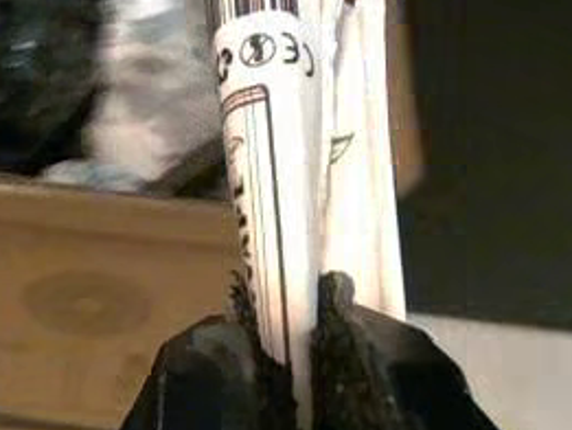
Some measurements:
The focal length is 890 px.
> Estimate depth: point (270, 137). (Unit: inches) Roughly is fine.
4
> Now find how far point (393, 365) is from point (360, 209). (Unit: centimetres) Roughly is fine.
5
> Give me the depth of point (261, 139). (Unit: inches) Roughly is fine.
4
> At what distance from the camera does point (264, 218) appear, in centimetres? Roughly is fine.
10
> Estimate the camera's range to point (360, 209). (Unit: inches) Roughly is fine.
5
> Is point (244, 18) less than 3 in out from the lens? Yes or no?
no
